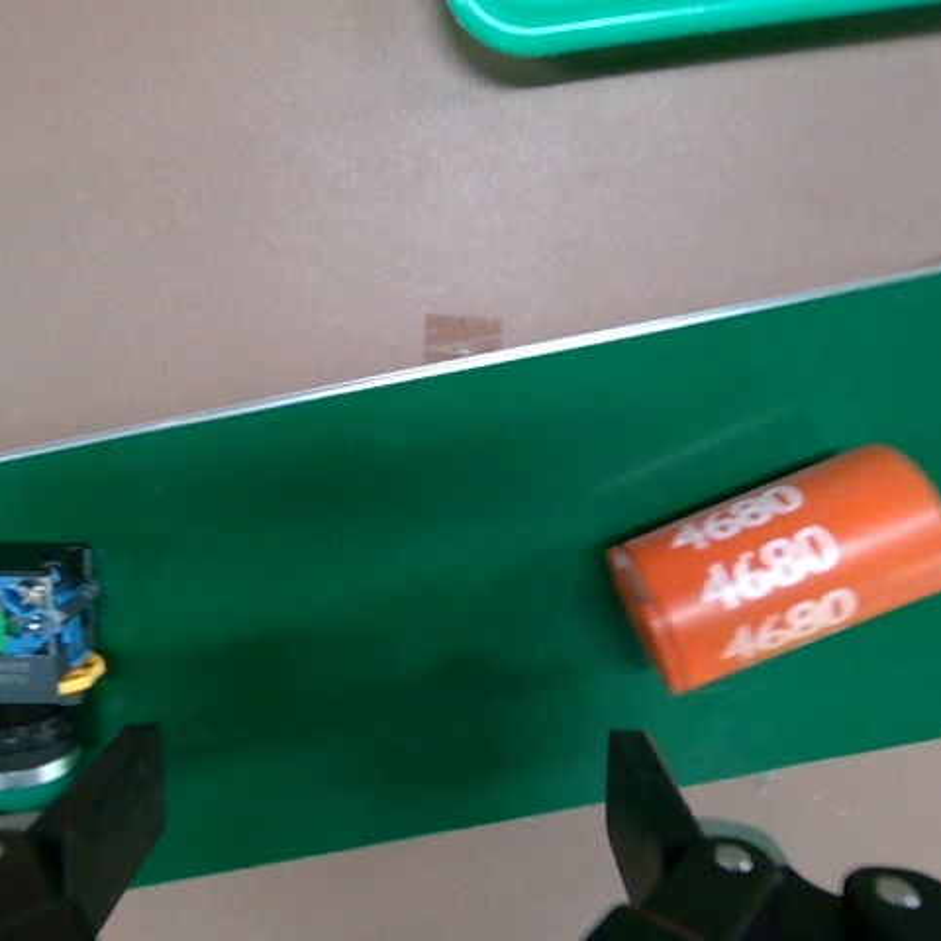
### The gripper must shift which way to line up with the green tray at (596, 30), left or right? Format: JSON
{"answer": "right"}

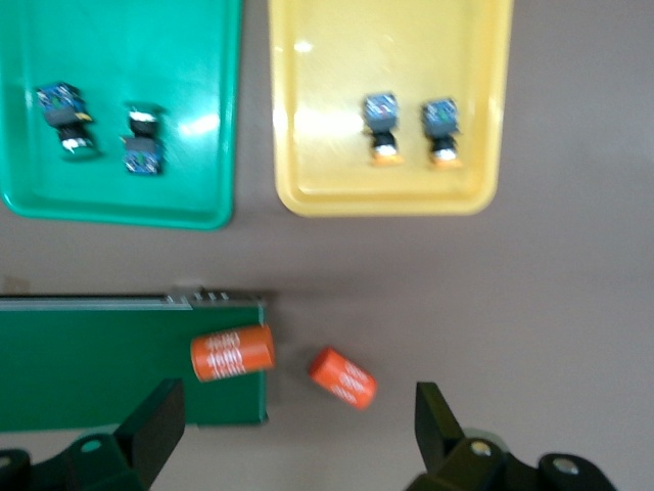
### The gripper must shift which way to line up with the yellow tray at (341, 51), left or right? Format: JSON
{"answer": "right"}

